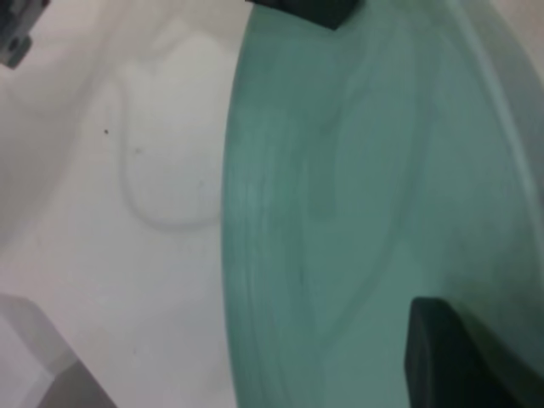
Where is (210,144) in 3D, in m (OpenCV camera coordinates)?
(-0.036, -0.041, 0.326)

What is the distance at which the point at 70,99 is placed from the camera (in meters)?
0.393

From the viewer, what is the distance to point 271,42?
293 millimetres

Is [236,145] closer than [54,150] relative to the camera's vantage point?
Yes

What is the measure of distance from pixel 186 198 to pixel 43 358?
0.512 ft

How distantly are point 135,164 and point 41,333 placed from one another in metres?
0.138

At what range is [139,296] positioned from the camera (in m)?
0.334

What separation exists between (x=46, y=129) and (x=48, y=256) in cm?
9.9

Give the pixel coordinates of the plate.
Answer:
[374, 213]

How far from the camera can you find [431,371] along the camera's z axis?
3.69 inches

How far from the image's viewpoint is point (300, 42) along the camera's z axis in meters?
0.283

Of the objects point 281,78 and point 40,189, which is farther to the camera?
point 40,189

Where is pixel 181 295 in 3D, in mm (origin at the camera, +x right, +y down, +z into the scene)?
(-53, 54, 318)

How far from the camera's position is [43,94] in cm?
40.8

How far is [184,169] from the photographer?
0.333 m

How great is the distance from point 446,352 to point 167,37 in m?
0.313

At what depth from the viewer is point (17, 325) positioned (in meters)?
0.381

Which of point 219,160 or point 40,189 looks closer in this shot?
point 219,160
